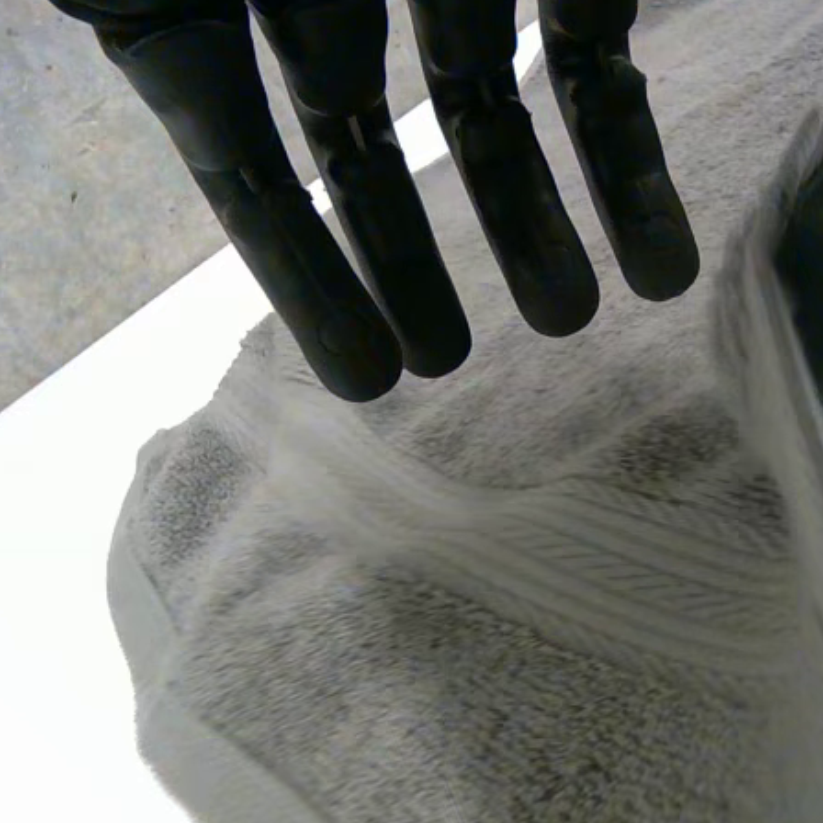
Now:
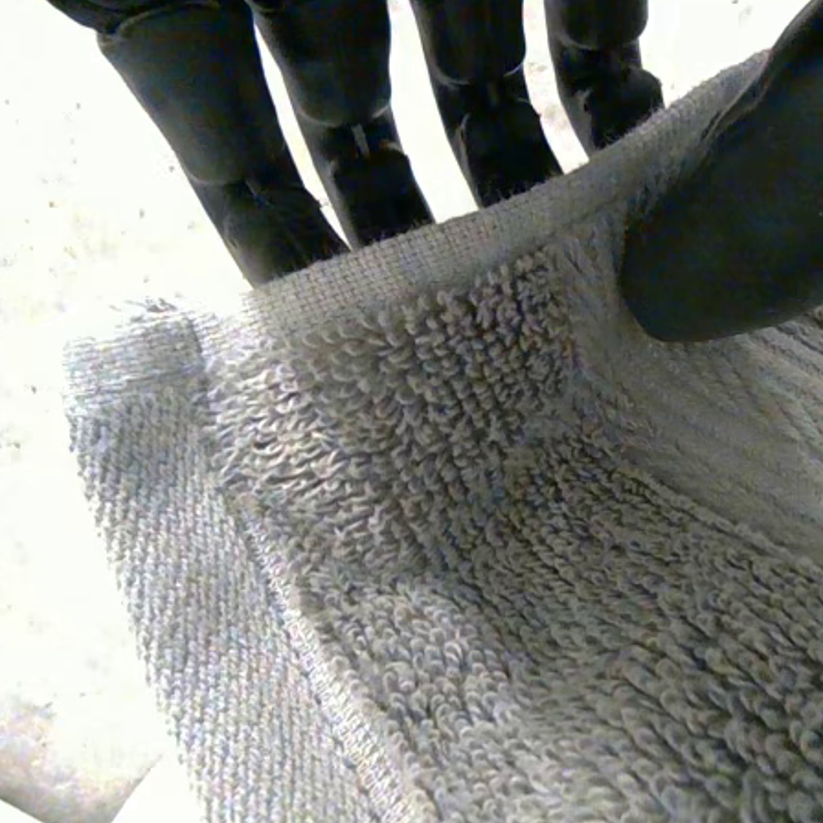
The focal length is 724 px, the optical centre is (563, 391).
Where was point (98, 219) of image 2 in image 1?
out of view
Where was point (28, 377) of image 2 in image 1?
out of view
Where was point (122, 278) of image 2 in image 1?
out of view
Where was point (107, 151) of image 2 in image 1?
out of view
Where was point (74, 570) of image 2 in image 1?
out of view
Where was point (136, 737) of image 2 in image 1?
out of view
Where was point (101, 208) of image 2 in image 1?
out of view
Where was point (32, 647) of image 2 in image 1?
out of view
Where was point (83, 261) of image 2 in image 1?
out of view
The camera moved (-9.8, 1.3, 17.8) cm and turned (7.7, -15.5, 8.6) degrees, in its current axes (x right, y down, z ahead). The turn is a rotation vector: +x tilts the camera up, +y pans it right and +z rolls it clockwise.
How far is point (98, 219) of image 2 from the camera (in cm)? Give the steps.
In image 1: out of view, so can't triangulate
Depth ≈ 45.1 cm
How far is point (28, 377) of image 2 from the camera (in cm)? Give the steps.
In image 1: out of view, so can't triangulate
Depth ≈ 44.5 cm
